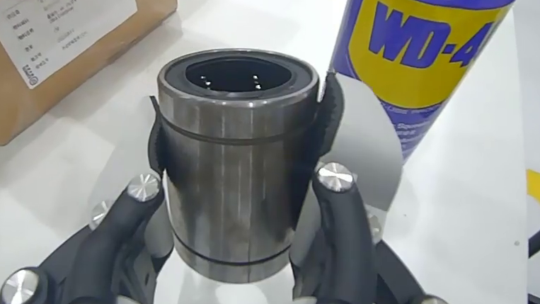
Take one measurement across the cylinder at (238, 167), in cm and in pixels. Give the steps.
Physical size ≈ 7.9 cm
Edge pixels: (238, 50), (238, 282)
Size in pixels = 282 - 50 = 232 px
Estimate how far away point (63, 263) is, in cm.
7.7
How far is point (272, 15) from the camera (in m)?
0.389
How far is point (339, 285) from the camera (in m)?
0.063
